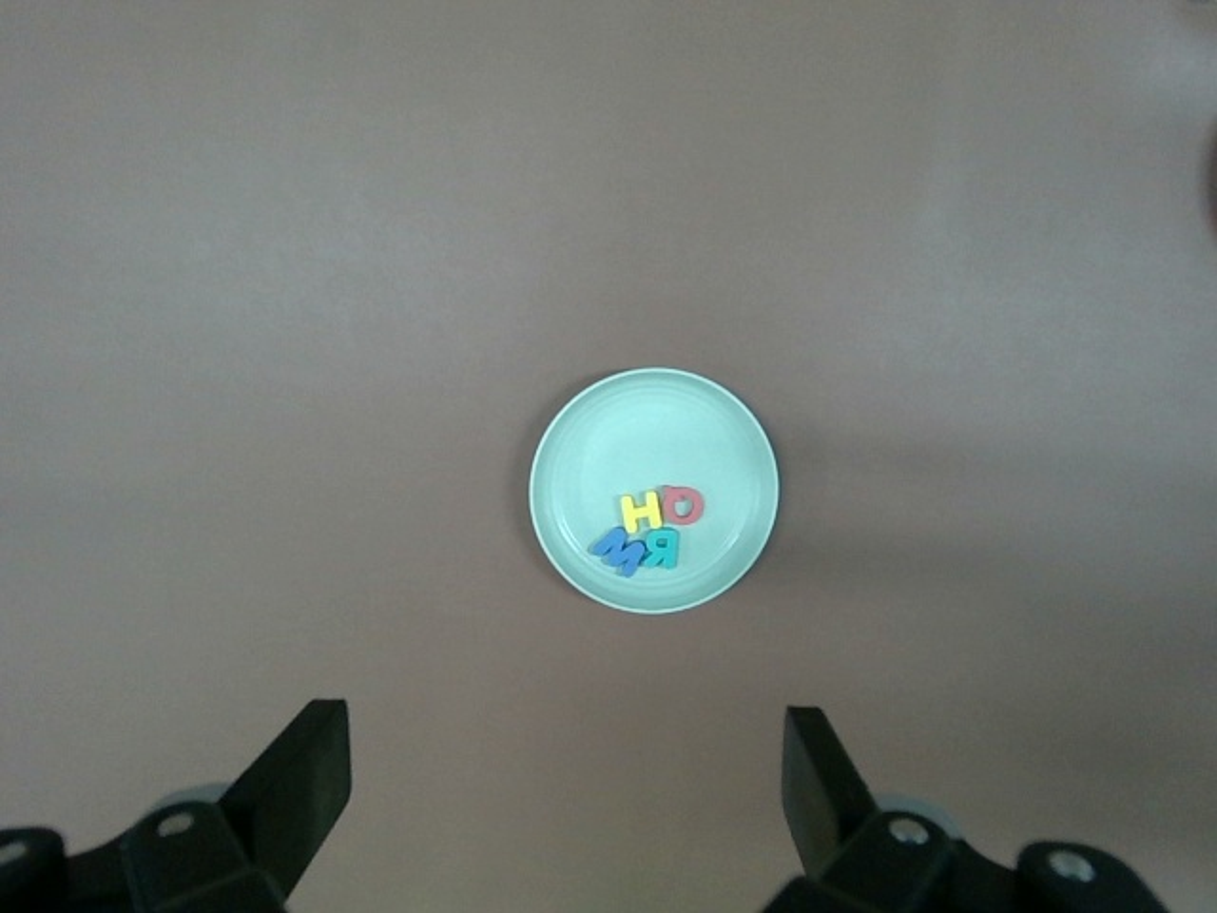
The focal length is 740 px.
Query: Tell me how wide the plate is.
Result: It measures about 19.9 cm.
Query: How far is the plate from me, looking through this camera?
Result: It's 60.6 cm away.
